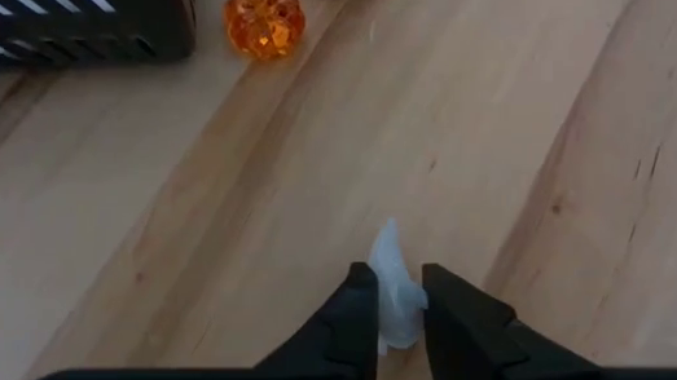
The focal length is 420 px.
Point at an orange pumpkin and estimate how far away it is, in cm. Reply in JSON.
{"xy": [263, 16], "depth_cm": 12.1}
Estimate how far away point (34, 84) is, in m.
0.12
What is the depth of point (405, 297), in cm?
10.8
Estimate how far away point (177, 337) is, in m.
0.11
